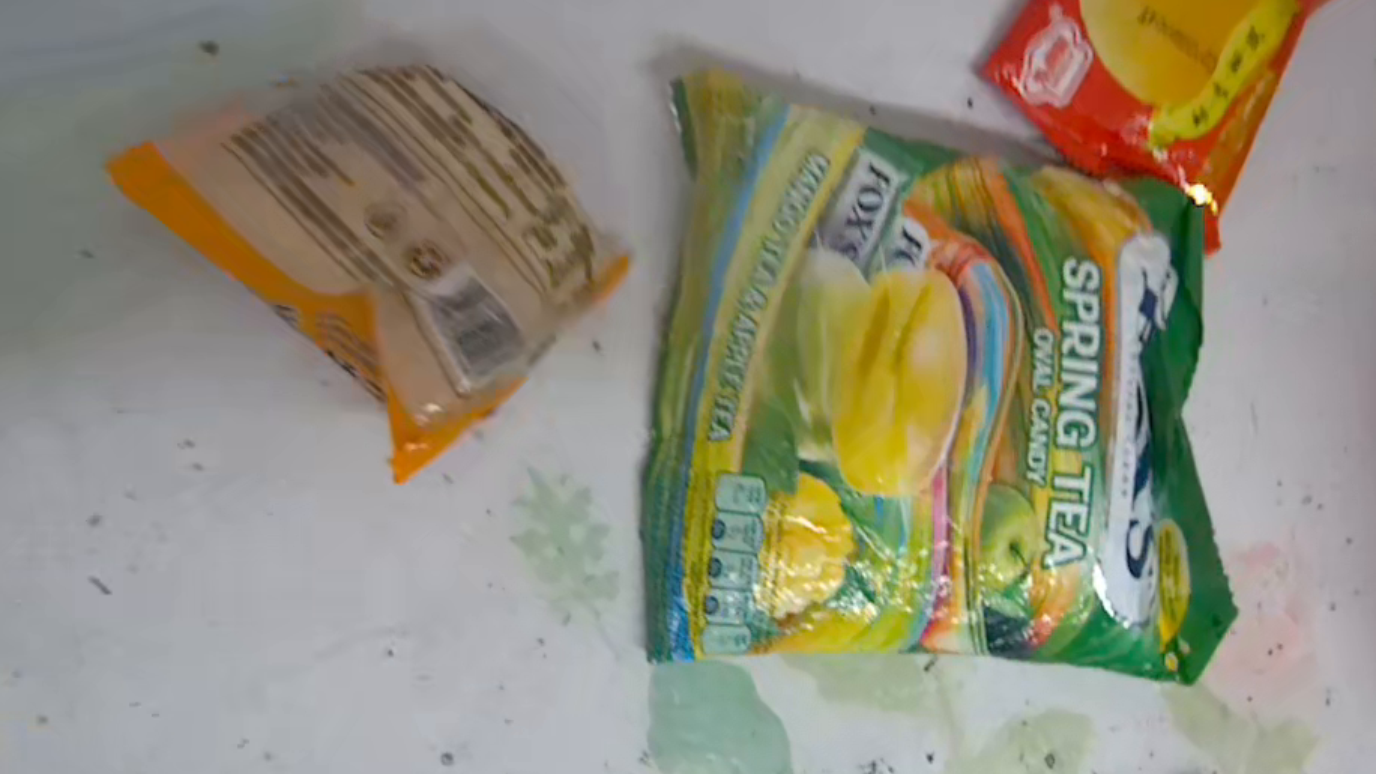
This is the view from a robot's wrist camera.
**In the camera view, does sliding the green packet at (918, 475) away from the snack packet at (1149, 42) mean moving it left or right?**
Left

**Name the side of the green packet at (918, 475) where the snack packet at (1149, 42) is, right or left.**
Right

